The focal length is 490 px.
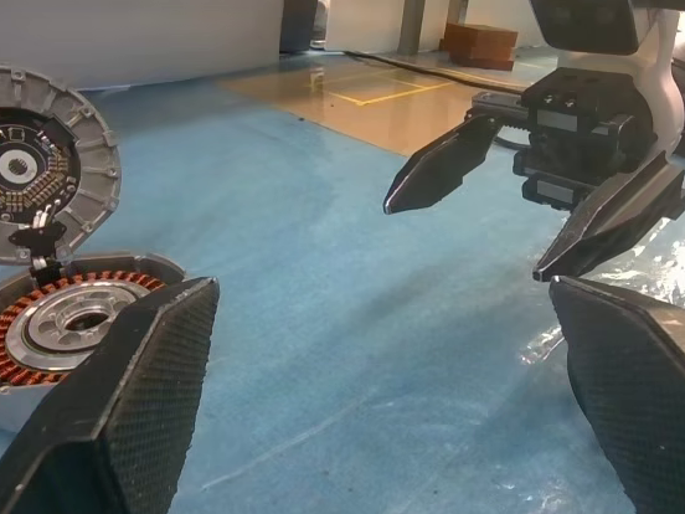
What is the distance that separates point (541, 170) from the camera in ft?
0.769

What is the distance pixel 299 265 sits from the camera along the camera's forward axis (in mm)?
297

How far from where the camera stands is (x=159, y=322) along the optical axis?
0.076 m

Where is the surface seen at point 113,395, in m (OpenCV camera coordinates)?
(-0.030, 0.018, 0.062)

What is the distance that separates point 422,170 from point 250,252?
12.9cm

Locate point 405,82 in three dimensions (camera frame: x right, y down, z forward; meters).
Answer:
(0.098, -0.273, 0.758)

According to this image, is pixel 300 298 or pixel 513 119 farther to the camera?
pixel 300 298

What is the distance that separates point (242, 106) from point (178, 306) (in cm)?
53.0

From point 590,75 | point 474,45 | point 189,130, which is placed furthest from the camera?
point 474,45

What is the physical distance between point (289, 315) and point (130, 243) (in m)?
0.121

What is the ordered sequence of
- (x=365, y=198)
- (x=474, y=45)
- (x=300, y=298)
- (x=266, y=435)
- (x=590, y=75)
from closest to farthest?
(x=266, y=435), (x=590, y=75), (x=300, y=298), (x=365, y=198), (x=474, y=45)

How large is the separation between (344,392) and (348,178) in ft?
0.780

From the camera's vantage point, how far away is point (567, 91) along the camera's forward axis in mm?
214

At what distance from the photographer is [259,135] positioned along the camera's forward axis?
1.590ft

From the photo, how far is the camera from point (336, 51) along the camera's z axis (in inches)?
35.31

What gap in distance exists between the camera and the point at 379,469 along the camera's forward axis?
7.10 inches

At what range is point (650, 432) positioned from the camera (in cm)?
7.4

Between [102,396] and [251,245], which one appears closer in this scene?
[102,396]

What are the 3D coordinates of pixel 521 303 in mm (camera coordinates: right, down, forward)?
(102, 27, 280)

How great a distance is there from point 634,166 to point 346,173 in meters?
0.246

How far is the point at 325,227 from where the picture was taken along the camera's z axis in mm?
339

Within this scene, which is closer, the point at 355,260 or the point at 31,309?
the point at 31,309

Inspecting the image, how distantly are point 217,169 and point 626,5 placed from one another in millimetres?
312
